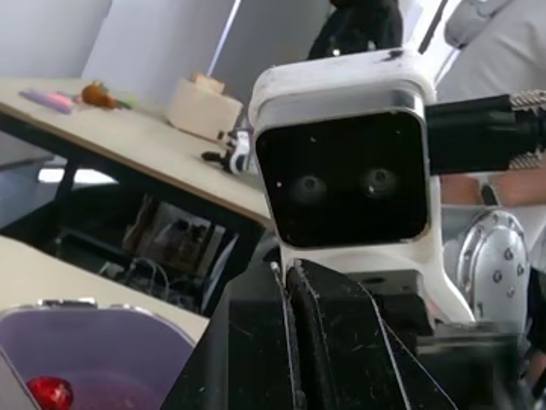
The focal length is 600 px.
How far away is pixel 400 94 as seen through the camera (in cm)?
14.1

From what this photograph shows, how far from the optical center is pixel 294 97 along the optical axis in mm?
144

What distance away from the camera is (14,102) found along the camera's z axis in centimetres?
120.1

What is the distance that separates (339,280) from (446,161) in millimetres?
79

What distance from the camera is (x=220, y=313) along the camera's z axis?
73 mm

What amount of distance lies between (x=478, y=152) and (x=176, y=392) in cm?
10.5

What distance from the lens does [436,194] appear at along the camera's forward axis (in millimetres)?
160

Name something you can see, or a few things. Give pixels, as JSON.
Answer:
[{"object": "red cherry", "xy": [52, 397]}]

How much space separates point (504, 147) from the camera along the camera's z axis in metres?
0.144

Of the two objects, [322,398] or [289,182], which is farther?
[289,182]

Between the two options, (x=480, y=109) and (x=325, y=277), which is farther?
(x=480, y=109)

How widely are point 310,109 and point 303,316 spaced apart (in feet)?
0.254

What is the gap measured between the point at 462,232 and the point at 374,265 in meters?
0.102

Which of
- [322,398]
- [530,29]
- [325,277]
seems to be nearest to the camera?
[322,398]

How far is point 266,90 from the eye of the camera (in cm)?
14.9

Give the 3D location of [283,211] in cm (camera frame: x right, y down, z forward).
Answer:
(0.3, 0.2, 15.5)

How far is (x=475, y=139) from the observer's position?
0.145m

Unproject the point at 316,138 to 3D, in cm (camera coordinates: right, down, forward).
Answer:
(1.0, -1.6, 14.4)
